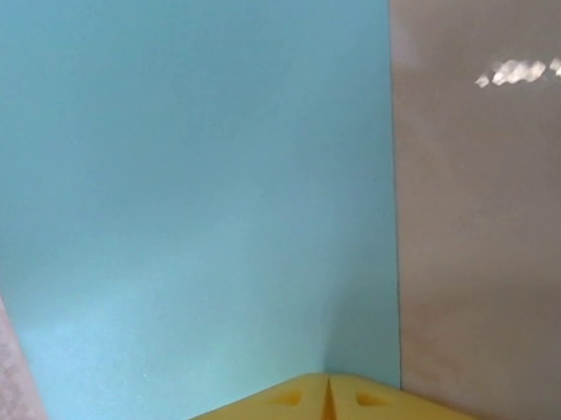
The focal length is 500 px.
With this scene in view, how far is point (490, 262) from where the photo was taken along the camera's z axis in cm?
6.3

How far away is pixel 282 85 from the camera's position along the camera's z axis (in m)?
0.076

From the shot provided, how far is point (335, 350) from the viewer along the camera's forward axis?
0.088 m

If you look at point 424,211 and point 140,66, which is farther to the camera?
point 140,66

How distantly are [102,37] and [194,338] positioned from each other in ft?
0.226

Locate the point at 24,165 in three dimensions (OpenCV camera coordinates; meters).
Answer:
(-0.076, -0.013, 0.157)

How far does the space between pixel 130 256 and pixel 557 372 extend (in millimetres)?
101

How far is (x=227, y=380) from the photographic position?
11.6 cm

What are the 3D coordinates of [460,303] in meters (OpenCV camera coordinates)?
(0.025, 0.013, 0.068)

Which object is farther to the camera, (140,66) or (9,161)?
(9,161)

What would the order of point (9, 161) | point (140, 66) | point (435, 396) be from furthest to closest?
point (9, 161)
point (140, 66)
point (435, 396)

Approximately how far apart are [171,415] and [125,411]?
0.110 feet

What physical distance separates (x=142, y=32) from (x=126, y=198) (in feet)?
0.134

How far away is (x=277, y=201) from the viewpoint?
8.5cm

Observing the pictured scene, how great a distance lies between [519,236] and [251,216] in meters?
0.047

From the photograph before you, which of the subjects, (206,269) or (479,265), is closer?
(479,265)

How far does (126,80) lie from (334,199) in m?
0.054

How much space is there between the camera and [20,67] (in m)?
0.135

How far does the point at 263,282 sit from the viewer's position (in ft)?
0.310

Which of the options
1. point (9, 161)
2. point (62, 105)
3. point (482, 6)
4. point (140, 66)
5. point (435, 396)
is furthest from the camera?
point (9, 161)

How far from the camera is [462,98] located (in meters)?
0.058

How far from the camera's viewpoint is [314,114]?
74mm

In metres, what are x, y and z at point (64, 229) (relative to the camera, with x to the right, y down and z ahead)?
(-0.063, 0.006, 0.154)
